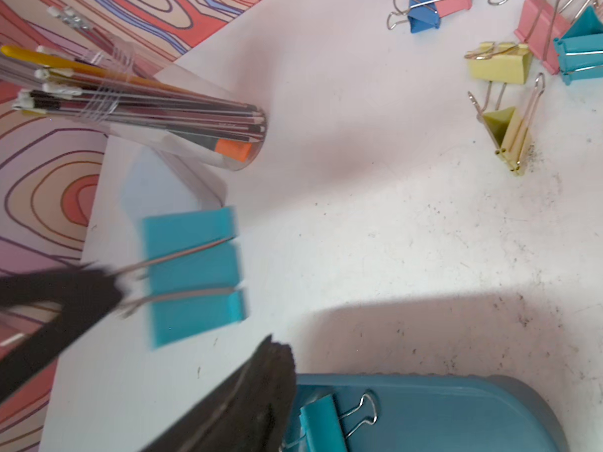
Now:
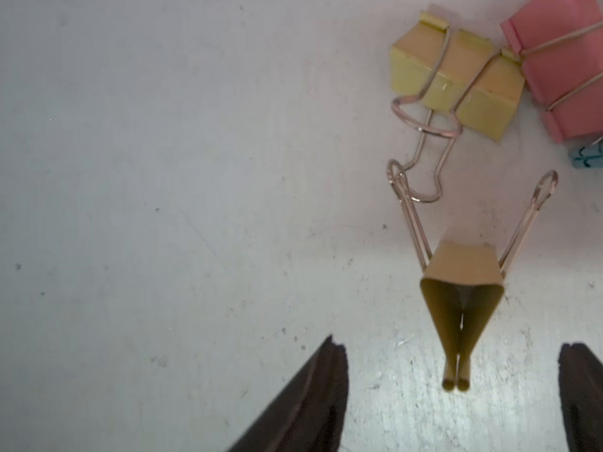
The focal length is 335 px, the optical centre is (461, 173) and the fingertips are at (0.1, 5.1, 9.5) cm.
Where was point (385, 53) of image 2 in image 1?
[466, 66]
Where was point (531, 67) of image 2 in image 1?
[531, 44]
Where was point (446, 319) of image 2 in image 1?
[493, 128]
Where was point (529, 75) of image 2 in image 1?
[532, 49]
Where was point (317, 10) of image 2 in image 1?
[437, 61]
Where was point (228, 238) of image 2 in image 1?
[402, 167]
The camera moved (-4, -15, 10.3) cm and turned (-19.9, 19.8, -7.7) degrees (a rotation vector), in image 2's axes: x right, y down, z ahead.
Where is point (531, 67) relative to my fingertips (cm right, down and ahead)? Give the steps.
Same point in image 1: (531, 44)
Lens distortion: small, but non-square pixels can throw off triangulation
Depth by eye ≈ 13.1 cm
Right of the camera ≈ 2.8 cm
Down from the camera ≈ -3.9 cm
From the fingertips = (right, down, depth) − fingertips = (2.8, -3.9, 13.1) − (0.1, 5.1, 9.5) = (2.7, -9.0, 3.6) cm
Between the fingers? no
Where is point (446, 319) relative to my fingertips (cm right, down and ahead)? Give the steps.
Same point in image 1: (493, 128)
Lens distortion: small
Without the rotation = (493, 128) rotated by (19.9, -19.8, 7.7) degrees = (387, -8)
Shift in y = -8 − 319 = -327 px
Pixels from centre = -8 − 173 = -181 px
Depth = (focal length × move down − pixels from centre × move ahead) ÷ shift = (335 × (-15) − (-181) × 10.3) ÷ (-327) = (-5025 − (-1864.3)) ÷ (-327) = -3160.7 ÷ (-327) = 9.7 cm
Right of the camera ≈ -0.4 cm
Down from the camera ≈ 3.9 cm
From the fingertips = (right, down, depth) − fingertips = (-0.4, 3.9, 9.7) − (0.1, 5.1, 9.5) = (-0.5, -1.2, 0.2) cm
Between the fingers? maybe
